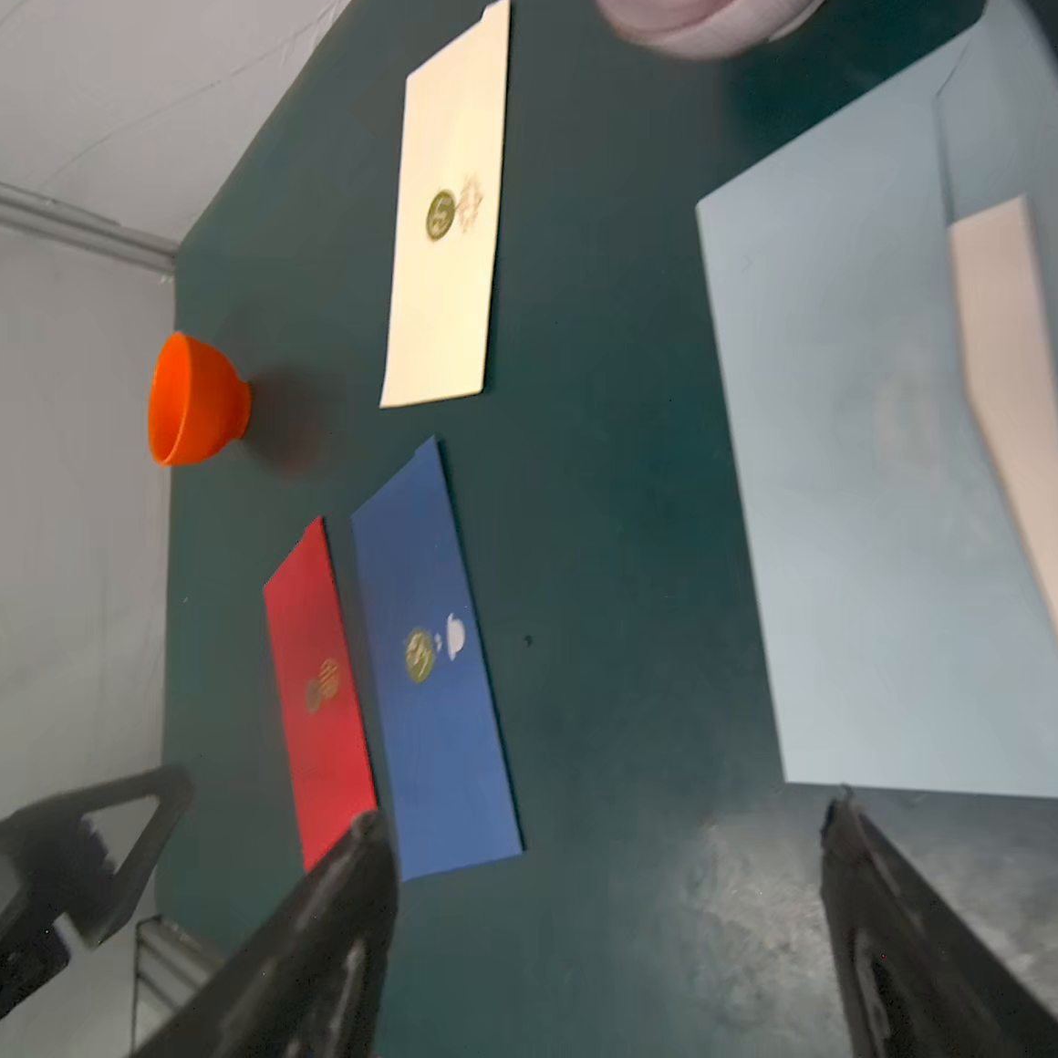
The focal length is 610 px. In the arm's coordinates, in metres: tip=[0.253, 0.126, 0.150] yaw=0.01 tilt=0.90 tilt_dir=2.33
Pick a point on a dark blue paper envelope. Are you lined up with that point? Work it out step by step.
Dark blue paper envelope: at (455, 816)
Spot straight below the gripper: (877, 724)
Error right in the image ≈ -0.221 m
Error up in the image ≈ -0.073 m
Image right, in the arm's axes = (cos(yaw), sin(yaw)) = (cos(0.01), sin(0.01)) = (1.000, 0.010)
Image up, in the arm's axes = (-sin(yaw), cos(yaw)) = (-0.010, 1.000)
Move = error right × image right + error up × image up = -0.221 × (1.000, 0.010) + (-0.073) × (-0.010, 1.000) = (-0.220, -0.075) m
New position = tip + move = (0.253, 0.126) + (-0.220, -0.075) = (0.033, 0.051) m
Length of the move = √((-0.220)² + (-0.075)²) = 0.232 m
Lined up (within 0.02 m)? 0.232 ≥ 0.02, so no
